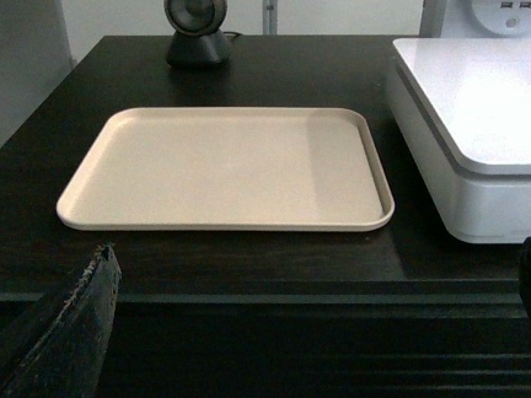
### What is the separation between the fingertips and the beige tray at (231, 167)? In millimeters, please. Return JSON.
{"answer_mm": 417}

